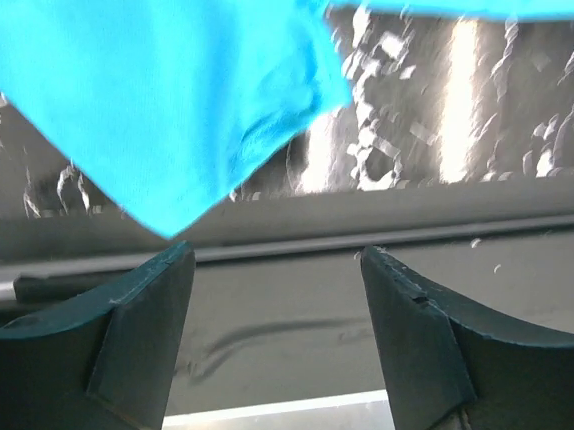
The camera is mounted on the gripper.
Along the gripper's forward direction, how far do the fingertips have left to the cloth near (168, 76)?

about 9.3 centimeters

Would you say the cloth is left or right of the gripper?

left

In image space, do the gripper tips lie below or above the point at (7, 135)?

below

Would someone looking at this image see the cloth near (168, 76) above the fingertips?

yes

